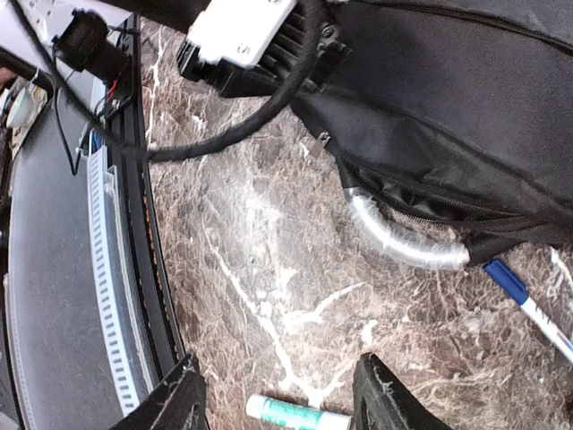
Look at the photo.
### Seen from the camera, does reaching the blue-capped pen @ x=524, y=300 from its left put the hand between the handle @ x=394, y=237 and the blue-capped pen @ x=524, y=300?
A) yes
B) no
A) yes

### If the handle @ x=394, y=237 were stacked directly on top of the blue-capped pen @ x=524, y=300, which way would the handle @ x=394, y=237 have to shift sideways in the image: right or left?
A) right
B) left
A) right

